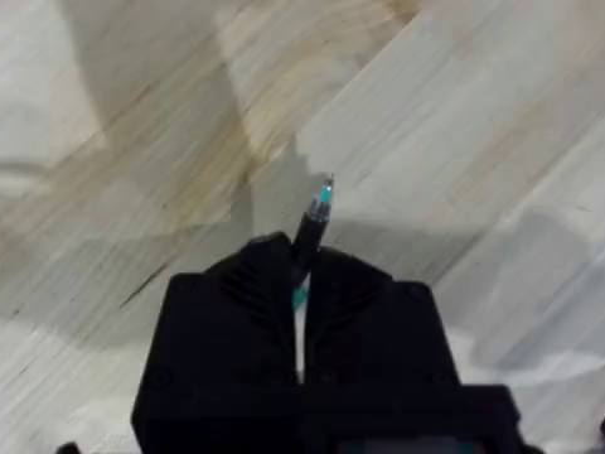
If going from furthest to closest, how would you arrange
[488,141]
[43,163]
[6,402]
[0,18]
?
1. [488,141]
2. [6,402]
3. [43,163]
4. [0,18]

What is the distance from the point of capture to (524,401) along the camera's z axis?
361mm

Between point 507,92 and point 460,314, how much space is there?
143 millimetres

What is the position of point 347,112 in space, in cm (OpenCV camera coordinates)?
(2.3, -5.8, 23.5)

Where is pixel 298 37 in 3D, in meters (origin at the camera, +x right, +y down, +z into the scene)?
(-0.002, -0.089, 0.214)

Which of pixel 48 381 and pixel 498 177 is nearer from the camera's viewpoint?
pixel 48 381

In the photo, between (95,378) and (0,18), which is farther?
(95,378)

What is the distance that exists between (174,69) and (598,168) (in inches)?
10.82

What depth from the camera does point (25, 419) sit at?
23.0 cm

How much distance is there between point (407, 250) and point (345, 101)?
9.8cm

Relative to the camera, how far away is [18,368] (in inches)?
8.69

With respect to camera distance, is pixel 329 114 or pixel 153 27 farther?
pixel 329 114

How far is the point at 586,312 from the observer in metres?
0.352

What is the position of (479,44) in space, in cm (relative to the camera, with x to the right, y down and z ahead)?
(9.5, -9.8, 24.7)

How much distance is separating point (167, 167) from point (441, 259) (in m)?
0.173

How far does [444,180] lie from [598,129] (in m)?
0.115

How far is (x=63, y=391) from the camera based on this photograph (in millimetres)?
232

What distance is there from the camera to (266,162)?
0.229 meters

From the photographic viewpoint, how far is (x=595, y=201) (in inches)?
12.45

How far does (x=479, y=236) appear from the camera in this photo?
29.2 centimetres

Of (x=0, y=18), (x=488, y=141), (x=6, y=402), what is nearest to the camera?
(x=0, y=18)

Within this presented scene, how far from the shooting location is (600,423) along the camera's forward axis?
16.04 inches

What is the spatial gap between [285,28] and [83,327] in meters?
0.173
